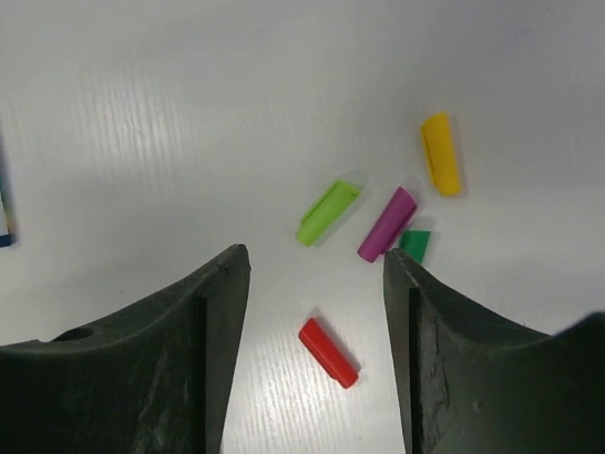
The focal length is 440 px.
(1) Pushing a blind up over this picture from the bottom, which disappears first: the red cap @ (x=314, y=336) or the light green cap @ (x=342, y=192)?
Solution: The red cap
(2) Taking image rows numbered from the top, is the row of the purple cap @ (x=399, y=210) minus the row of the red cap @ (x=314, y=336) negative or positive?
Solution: Negative
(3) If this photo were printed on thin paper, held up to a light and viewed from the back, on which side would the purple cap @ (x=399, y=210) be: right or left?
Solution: Left
